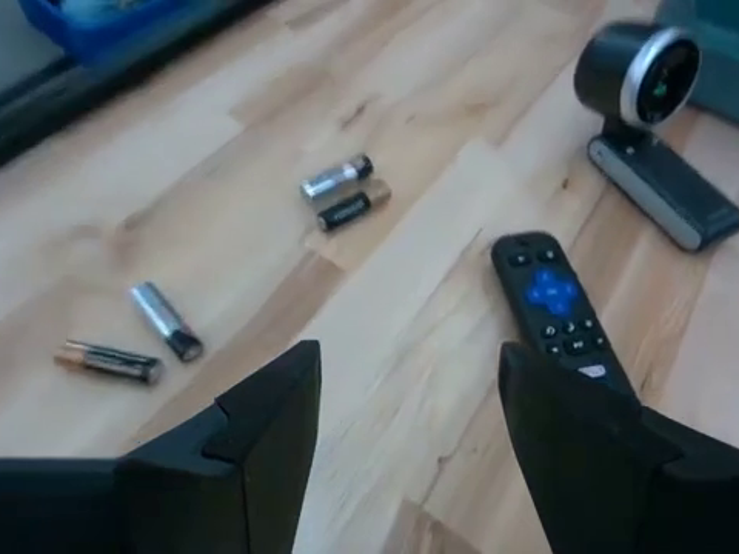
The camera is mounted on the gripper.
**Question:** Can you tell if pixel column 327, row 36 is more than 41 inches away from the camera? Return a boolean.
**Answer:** False

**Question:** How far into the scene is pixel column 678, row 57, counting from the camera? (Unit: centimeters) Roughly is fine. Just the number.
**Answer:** 30

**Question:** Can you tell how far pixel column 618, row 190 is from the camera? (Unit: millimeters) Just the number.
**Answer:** 339

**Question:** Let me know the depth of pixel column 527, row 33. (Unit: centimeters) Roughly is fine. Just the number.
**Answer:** 44

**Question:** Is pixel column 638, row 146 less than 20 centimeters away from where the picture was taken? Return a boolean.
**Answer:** False

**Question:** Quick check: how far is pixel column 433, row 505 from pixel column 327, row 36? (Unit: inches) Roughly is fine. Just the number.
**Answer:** 15

